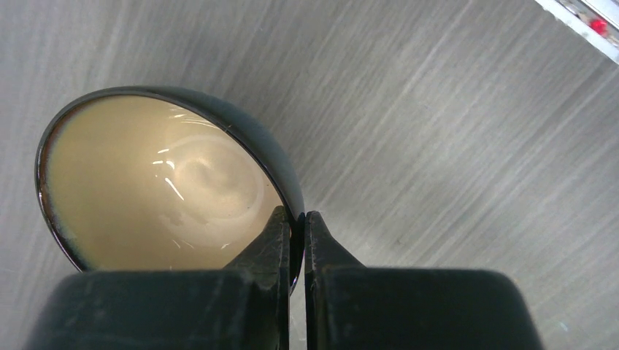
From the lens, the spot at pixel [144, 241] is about 7 inches away.
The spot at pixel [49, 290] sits 11 inches from the camera.
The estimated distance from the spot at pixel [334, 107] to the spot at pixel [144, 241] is 5 inches.
